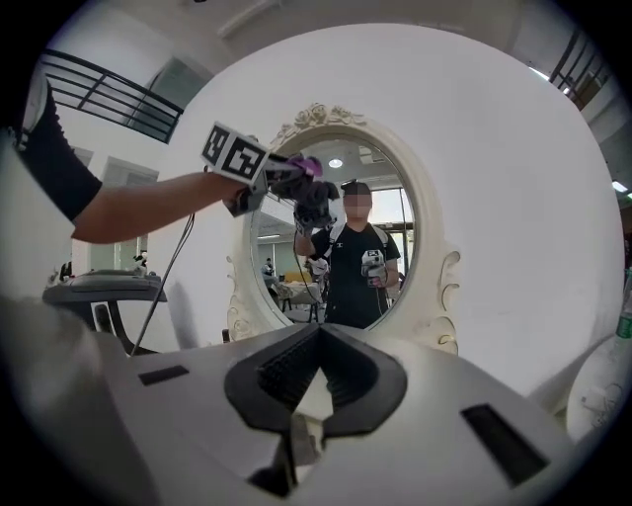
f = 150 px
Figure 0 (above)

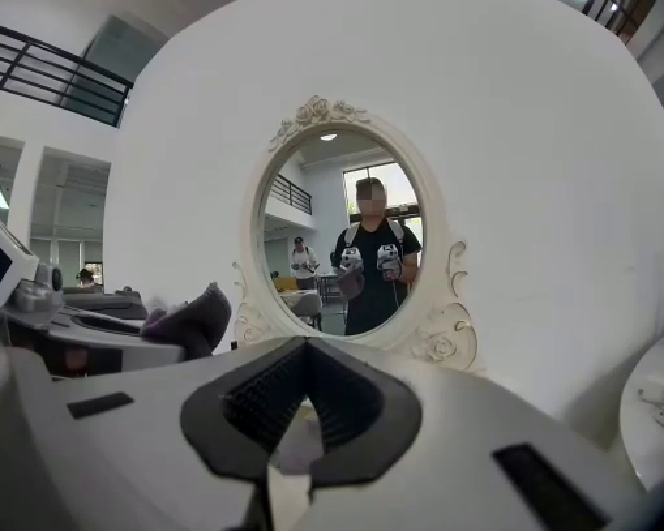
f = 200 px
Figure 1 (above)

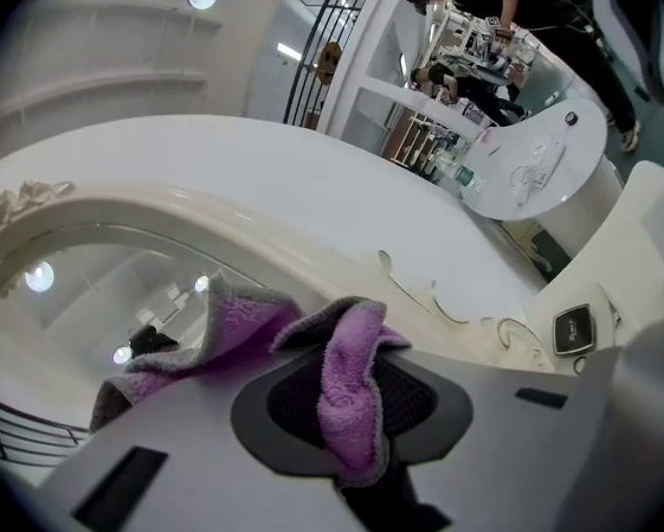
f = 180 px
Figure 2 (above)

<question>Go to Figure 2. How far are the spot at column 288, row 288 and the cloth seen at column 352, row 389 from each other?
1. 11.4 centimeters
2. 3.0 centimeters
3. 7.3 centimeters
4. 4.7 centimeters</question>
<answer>3</answer>
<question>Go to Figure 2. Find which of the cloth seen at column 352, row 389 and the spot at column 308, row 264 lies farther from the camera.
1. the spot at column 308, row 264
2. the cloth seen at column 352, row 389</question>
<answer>1</answer>
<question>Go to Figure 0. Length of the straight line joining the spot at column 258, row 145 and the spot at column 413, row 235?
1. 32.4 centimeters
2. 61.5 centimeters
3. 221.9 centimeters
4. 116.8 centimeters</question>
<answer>1</answer>
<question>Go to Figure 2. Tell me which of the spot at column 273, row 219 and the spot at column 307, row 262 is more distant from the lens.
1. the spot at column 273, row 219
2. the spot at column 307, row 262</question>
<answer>1</answer>
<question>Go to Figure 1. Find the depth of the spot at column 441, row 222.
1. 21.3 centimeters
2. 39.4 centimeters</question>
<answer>2</answer>
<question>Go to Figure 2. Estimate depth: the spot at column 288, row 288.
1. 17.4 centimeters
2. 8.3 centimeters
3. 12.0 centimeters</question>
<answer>3</answer>
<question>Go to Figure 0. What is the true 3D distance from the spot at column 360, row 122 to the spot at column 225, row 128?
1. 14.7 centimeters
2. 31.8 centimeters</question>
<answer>2</answer>
